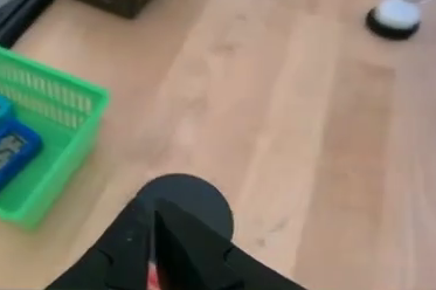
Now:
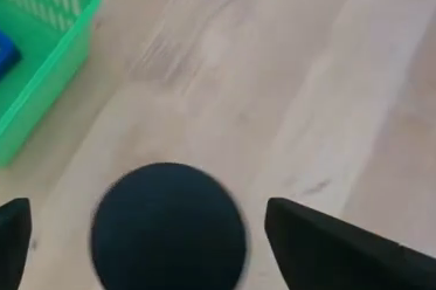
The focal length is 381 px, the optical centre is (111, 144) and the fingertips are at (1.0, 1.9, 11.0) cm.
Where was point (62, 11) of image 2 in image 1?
[76, 111]
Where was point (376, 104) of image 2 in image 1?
[306, 166]
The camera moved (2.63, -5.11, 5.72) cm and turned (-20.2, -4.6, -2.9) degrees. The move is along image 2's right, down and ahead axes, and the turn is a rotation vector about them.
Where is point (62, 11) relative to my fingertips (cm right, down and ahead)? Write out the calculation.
Match in image 1: (76, 111)
Lens distortion: small
Corrected for the turn = (76, 111) rotated by (20.2, 4.6, 2.9) degrees = (111, -36)
Disparity in x = 111 - 62 = 49 px
Pixels from centre = 111 - 111 = 0 px
Depth = (focal length * move right - pixels from centre * move ahead) / disparity = (381 * 2.63 - 0 * 5.72) / 49 = (1002.03 - 0) / 49 = 1002.03 / 49 = 20.4 cm
Right of the camera = (x - centre x) * depth / focal length = (62 - 111) * 20.4 / 381 = -2.6 cm
Down from the camera = (y - centre y) * depth / focal length = (11 - 144) * 20.4 / 381 = -7.1 cm
Offset = (right, down, depth) - fingertips = (-2.6, -7.1, 20.4) - (1.0, 1.9, 11.0) = (-3.6, -9.0, 9.4) cm
If I closed now, would that point be between the fingertips? no
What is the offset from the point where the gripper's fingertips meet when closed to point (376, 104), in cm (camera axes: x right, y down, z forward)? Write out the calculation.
Match in image 1: (306, 166)
Lens distortion: small
Corrected for the turn = (306, 166) rotated by (20.2, 4.6, 2.9) degrees = (357, 38)
Disparity in y = 38 - 104 = -66 px
Pixels from centre = 38 - 144 = -106 px
Depth = (focal length * move down - pixels from centre * move ahead) / disparity = (381 * (-5.11) - (-106) * 5.72) / (-66) = (-1946.91 - (-606.32)) / (-66) = -1340.59 / (-66) = 20.3 cm
Right of the camera: about 14.3 cm
Down from the camera: about -2.1 cm
Offset = (right, down, depth) - fingertips = (14.3, -2.1, 20.3) - (1.0, 1.9, 11.0) = (13.3, -4.0, 9.3) cm
If I closed now, would that point be between the fingertips? no
